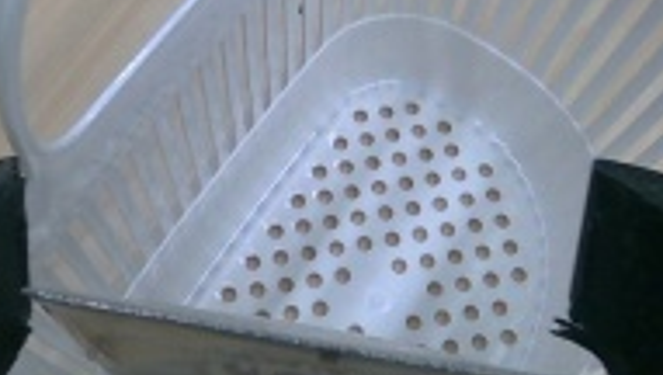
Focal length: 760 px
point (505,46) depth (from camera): 217 mm.
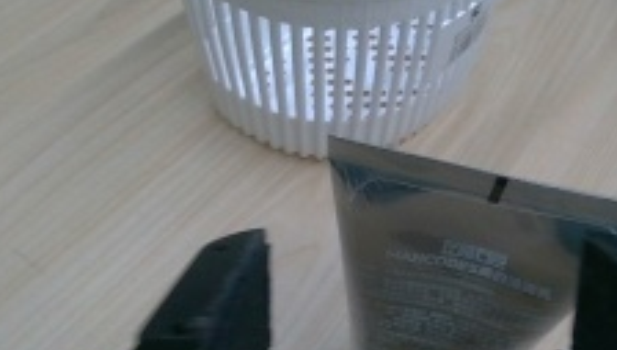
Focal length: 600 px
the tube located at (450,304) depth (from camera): 125 mm.
